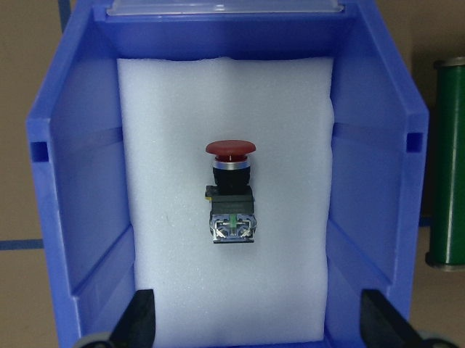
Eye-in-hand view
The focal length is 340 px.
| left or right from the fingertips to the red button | left |
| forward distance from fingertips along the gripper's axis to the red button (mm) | 91 |
